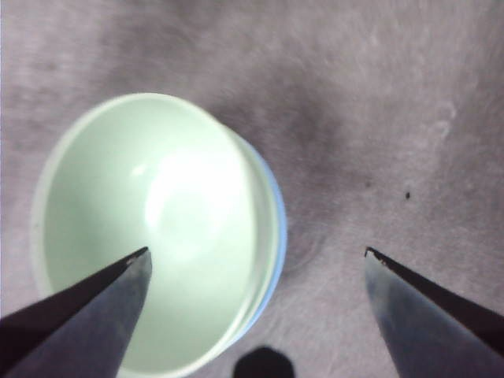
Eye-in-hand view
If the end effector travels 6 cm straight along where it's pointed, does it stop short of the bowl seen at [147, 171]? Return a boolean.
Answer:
true
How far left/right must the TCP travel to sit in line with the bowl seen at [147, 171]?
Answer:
The horizontal offset in the image from the tool tip to the bowl seen at [147, 171] is 7.3 cm to the left.
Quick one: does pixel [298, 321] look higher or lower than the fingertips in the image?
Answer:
In the image, pixel [298, 321] appears lower than the fingertips.
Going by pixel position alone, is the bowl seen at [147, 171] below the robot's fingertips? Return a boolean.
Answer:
False.
